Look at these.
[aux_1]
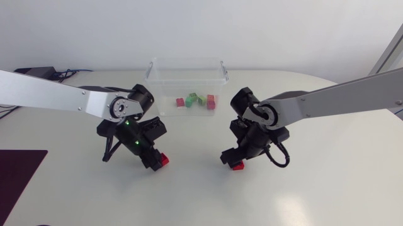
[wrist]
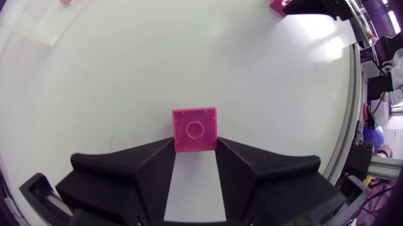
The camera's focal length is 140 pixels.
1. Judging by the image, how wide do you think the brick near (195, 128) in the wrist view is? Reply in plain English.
The width across the brick near (195, 128) in the wrist view works out to 3.3 centimeters.
